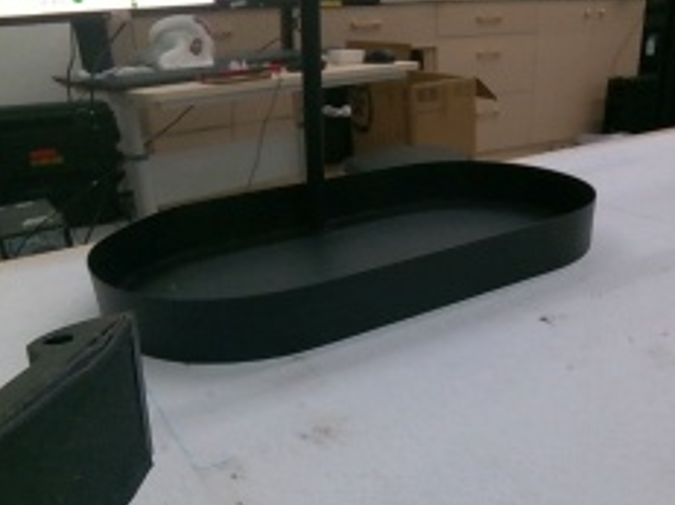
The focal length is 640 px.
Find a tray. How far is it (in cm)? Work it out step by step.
Pixel: (255, 275)
Edges: (101, 303), (590, 216)
Size in the image = √((590 - 101)² + (303 - 216)²) = 497 px
True size ≈ 25.2 cm
Distance from the camera = focal length · true size / size in the image = 640 · 25.2 / 497 = 32.5 cm
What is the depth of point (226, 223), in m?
0.392
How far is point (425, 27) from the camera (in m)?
2.757
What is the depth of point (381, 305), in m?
0.290
